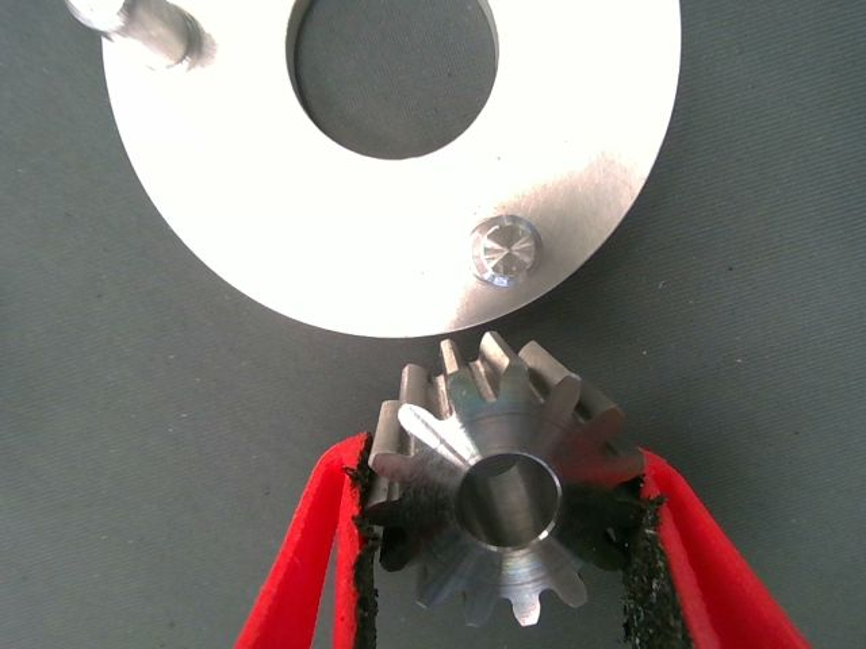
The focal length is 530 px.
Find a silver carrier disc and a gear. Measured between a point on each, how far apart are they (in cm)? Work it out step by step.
Silver carrier disc: pixel (349, 242), depth ~ 12.9 cm
Gear: pixel (497, 460), depth ~ 7.9 cm
Offset across the image ~ 5.1 cm
Depth offset = 12.9 - 7.9 = 5.0 cm
Distance = sqrt(offset across the image**2 + depth offset**2) = sqrt(5.1**2 + 5.0**2) = 7.1 cm
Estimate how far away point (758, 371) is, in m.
0.14
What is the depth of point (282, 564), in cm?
6.6
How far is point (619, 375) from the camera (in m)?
0.14
